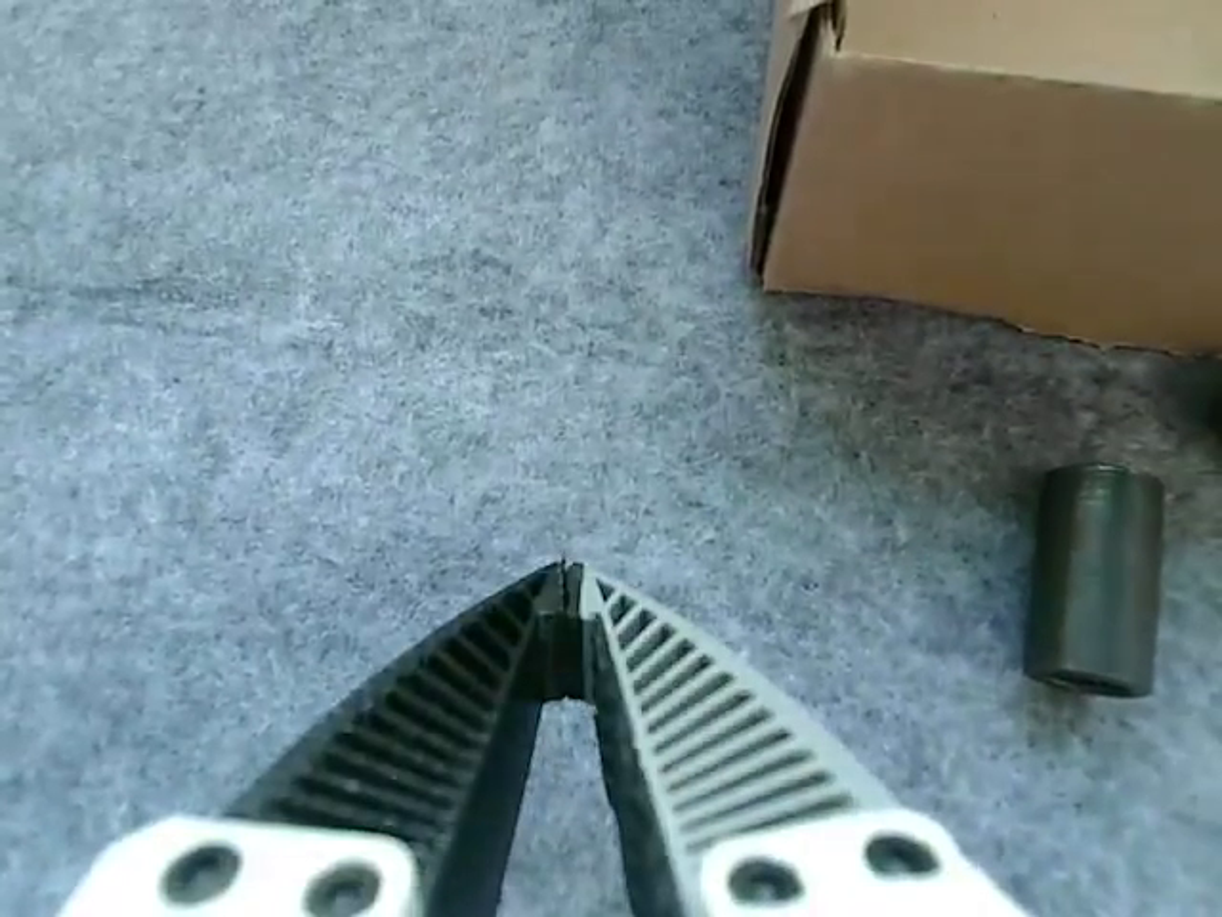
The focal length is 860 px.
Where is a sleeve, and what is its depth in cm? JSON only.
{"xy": [1096, 572], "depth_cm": 12.9}
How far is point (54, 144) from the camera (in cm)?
18.4
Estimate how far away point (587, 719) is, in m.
0.139
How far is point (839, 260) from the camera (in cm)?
15.0
